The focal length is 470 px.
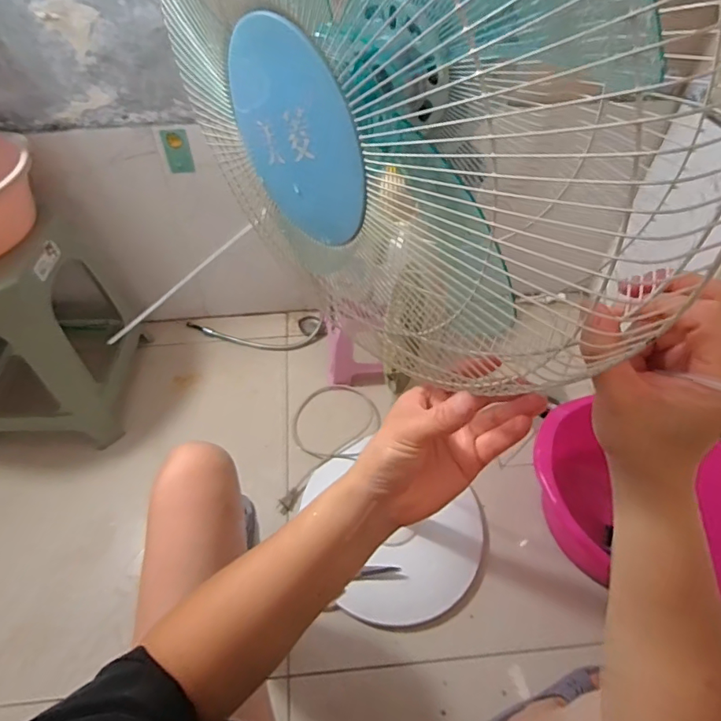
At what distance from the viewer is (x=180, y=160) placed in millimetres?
1047

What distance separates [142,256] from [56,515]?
68.4 centimetres

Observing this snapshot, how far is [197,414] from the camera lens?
1.26 meters

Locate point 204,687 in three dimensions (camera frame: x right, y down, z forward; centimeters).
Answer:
(-11.0, 22.2, 35.2)

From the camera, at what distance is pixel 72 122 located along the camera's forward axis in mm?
984

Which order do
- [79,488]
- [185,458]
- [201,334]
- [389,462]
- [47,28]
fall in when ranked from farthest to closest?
[201,334] > [79,488] > [47,28] > [185,458] > [389,462]

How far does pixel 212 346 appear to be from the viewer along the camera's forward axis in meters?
1.42

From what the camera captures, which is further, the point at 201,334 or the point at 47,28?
the point at 201,334

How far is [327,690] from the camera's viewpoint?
92.7 cm

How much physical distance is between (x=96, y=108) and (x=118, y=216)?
291 mm

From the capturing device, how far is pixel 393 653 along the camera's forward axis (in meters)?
0.97

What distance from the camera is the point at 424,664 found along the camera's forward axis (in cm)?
96.1

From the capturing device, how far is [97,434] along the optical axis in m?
1.15

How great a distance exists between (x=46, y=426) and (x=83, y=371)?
148 millimetres

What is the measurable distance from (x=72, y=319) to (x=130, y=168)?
47.6 centimetres

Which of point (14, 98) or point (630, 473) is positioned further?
point (14, 98)

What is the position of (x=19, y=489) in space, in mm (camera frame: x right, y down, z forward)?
(-782, 286, 1084)

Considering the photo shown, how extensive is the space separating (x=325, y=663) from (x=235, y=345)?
846 millimetres

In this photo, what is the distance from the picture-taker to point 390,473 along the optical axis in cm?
33.5

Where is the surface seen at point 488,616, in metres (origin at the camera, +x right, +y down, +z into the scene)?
(0.244, 0.486, 0.998)

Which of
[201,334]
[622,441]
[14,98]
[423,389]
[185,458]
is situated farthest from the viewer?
[201,334]

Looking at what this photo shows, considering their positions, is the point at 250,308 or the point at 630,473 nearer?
the point at 630,473

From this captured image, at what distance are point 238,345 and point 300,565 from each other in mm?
1150
